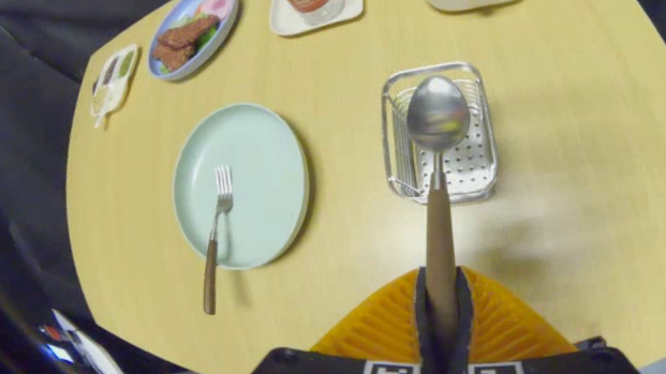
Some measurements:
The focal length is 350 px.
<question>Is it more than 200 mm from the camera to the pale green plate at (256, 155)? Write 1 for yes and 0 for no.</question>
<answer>1</answer>
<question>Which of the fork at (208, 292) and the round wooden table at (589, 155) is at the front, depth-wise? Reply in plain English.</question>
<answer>Should be the round wooden table.</answer>
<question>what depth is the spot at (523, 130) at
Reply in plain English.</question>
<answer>Looks like 272 mm.</answer>
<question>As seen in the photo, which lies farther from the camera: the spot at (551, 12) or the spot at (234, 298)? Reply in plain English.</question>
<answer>The spot at (234, 298), by depth.</answer>
